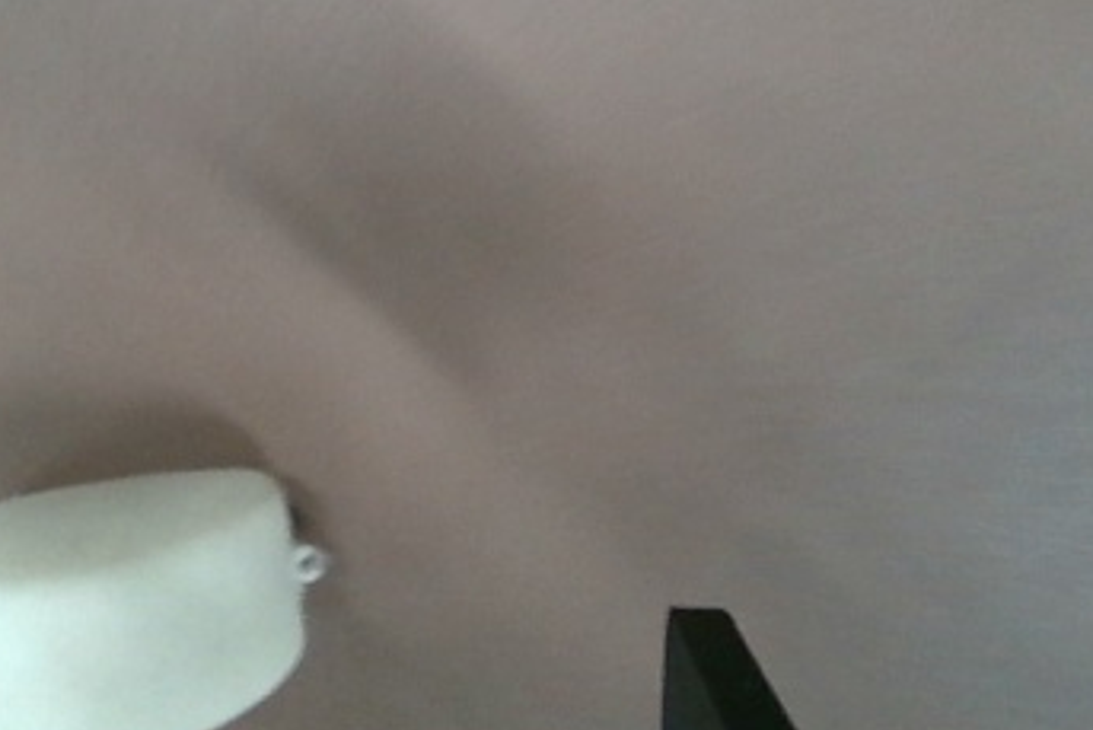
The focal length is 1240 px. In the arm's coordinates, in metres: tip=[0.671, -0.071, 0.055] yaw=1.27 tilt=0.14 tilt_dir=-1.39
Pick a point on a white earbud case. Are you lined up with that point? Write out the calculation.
White earbud case: pixel (122, 610)
Where the gripper would land: (362, 496)
Offset right in the picture ≈ -0.033 m
Offset up in the picture ≈ -0.004 m
Picture right, in the arm's axes = (cos(yaw), sin(yaw)) = (cos(1.27), sin(1.27)) = (0.296, 0.955)
Picture up, in the arm's axes = (-sin(yaw), cos(yaw)) = (-0.955, 0.296)
Move = offset right · picture right + offset up · picture up = -0.033 · (0.296, 0.955) + (-0.004) · (-0.955, 0.296) = (-0.006, -0.033) m
New position = tip + move = (0.671, -0.071) + (-0.006, -0.033) = (0.665, -0.104) m
Distance to move = √((-0.006)² + (-0.033)²) = 0.034 m
Lined up (within 0.02 m)? 0.034 ≥ 0.02, so no
